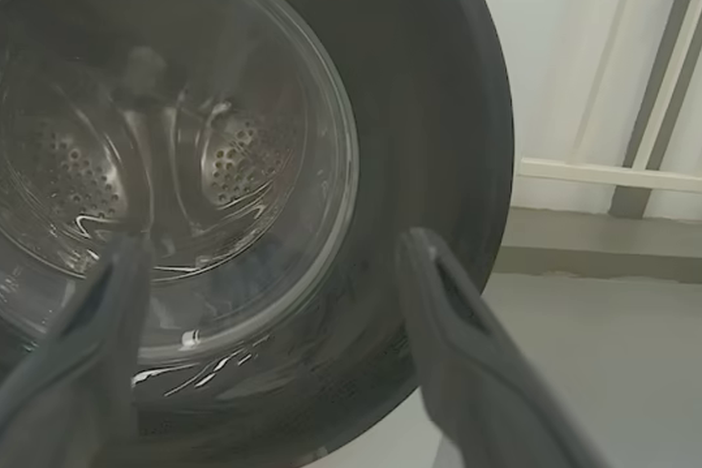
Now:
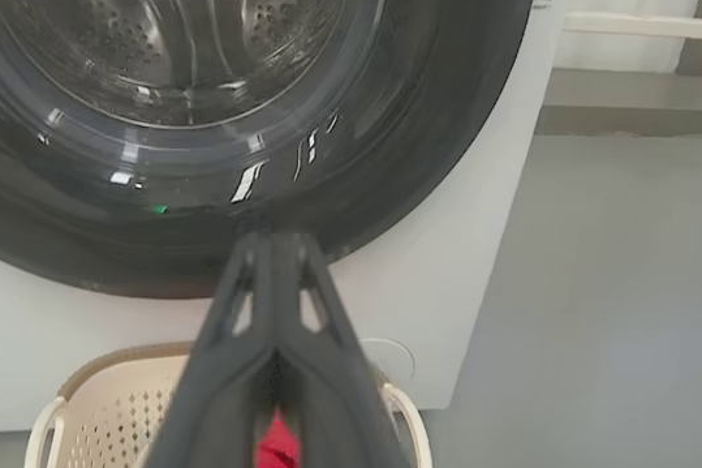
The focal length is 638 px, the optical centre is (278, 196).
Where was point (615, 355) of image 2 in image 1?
out of view
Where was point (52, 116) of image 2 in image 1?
[3, 286]
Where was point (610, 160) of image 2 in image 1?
[552, 302]
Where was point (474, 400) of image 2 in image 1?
out of view
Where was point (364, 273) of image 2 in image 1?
hidden
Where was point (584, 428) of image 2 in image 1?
out of view
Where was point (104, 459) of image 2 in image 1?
out of view
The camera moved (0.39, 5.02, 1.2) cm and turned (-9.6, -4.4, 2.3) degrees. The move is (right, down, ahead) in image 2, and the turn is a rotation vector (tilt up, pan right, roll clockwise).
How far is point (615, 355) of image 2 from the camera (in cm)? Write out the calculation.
Same point in image 1: out of view, so can't triangulate
Estimated depth ≈ 84.2 cm
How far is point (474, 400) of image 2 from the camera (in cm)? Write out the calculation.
Same point in image 1: out of view, so can't triangulate
Estimated depth ≈ 75.5 cm
